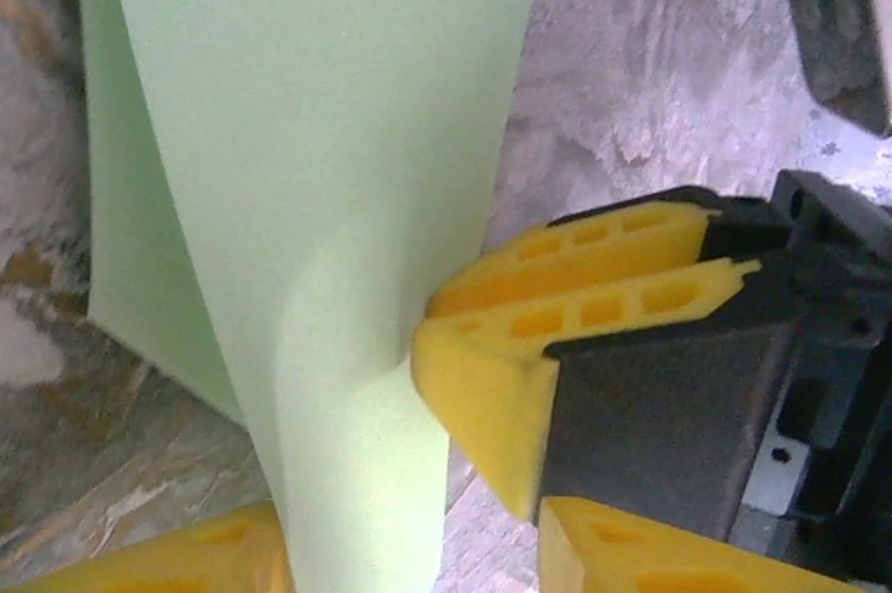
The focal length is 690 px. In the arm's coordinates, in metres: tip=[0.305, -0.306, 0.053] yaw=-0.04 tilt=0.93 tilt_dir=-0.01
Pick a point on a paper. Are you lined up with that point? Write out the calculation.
Paper: pixel (329, 120)
Where the gripper would land if it went straight down: (230, 433)
Offset right in the picture ≈ 0.025 m
Offset up in the picture ≈ 0.048 m
Picture right, in the arm's axes = (cos(yaw), sin(yaw)) = (cos(-0.04), sin(-0.04)) = (0.999, -0.040)
Picture up, in the arm's axes = (-sin(yaw), cos(yaw)) = (0.040, 0.999)
Move = offset right * picture right + offset up * picture up = 0.025 * (0.999, -0.040) + 0.048 * (0.040, 0.999) = (0.027, 0.047) m
New position = tip + move = (0.305, -0.306) + (0.027, 0.047) = (0.332, -0.259) m
Length of the move = sqrt(0.027^2 + 0.047^2) = 0.054 m
Lined up (within 0.02 m)? 0.054 >= 0.02, so no
